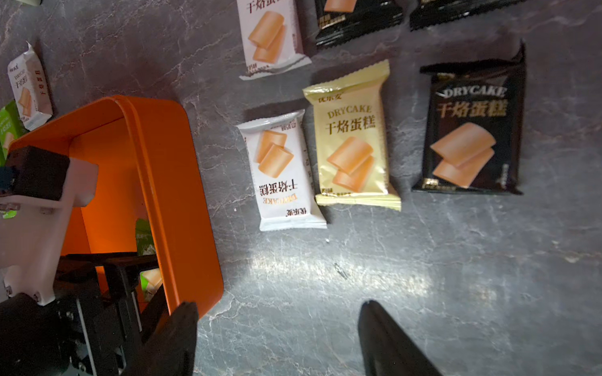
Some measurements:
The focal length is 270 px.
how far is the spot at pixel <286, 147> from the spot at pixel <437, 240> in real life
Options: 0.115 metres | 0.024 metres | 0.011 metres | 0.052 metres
0.115 metres

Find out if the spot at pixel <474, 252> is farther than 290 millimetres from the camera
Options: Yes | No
No

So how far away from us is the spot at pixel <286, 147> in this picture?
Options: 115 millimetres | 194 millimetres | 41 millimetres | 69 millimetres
194 millimetres

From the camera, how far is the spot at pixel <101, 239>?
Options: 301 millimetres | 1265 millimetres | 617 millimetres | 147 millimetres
301 millimetres

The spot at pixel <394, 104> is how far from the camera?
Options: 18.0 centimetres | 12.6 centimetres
18.0 centimetres

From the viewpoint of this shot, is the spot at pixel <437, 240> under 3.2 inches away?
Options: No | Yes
No

